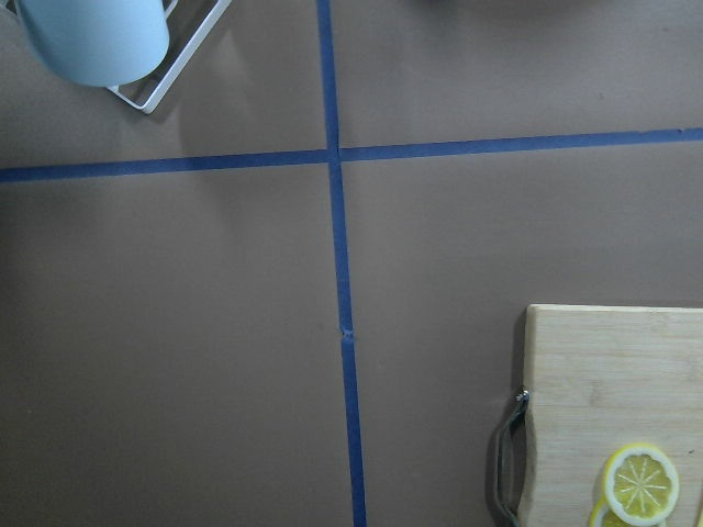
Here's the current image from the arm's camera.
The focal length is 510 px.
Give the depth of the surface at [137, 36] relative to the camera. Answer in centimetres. ~31.9 cm.
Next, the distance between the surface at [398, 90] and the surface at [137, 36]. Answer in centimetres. ~18.3 cm.
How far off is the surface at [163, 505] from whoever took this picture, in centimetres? ~38.9 cm.
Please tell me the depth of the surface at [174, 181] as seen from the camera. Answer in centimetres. ~38.4 cm.
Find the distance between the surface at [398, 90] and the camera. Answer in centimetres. ~38.8 cm.
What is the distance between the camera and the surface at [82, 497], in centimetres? ~38.7 cm.
